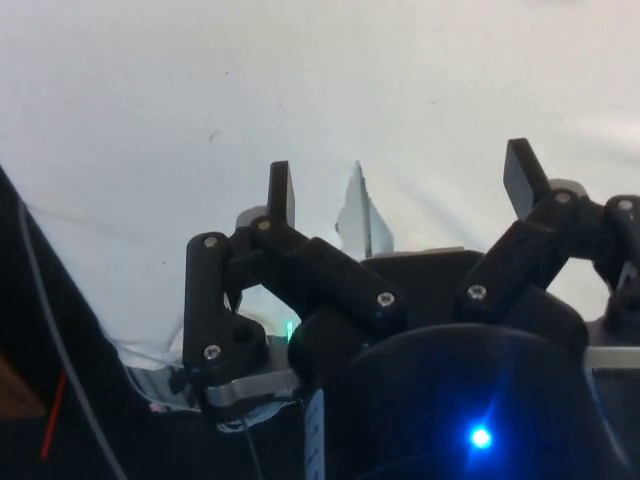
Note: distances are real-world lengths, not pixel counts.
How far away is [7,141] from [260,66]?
10.73 inches

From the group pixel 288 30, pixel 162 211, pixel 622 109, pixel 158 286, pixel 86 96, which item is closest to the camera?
pixel 288 30

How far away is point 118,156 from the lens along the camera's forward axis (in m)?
0.641

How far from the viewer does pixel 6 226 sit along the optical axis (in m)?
0.729

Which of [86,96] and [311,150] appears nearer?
[86,96]

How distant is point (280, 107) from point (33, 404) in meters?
0.782

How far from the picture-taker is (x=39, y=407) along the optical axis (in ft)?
3.562

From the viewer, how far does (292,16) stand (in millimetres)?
536

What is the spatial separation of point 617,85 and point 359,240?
32.2 centimetres

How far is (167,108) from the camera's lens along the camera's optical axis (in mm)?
600

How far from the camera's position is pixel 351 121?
0.620 metres

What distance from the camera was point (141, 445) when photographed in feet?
3.564

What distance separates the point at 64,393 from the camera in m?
1.124

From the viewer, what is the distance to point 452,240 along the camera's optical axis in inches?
29.85

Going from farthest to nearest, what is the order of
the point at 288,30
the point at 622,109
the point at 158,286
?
the point at 158,286, the point at 622,109, the point at 288,30

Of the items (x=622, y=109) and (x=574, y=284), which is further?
(x=574, y=284)

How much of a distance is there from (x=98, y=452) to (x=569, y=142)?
36.57 inches

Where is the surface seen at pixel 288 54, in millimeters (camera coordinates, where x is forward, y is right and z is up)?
(563, -31, 181)

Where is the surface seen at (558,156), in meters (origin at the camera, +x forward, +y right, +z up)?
(0.666, 0.257, 0.103)

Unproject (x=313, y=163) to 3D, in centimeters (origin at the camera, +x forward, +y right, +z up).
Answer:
(65.8, -0.9, 9.5)

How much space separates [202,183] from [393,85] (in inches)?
9.18

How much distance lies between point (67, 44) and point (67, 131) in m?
0.098

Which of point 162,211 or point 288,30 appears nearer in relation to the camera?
point 288,30
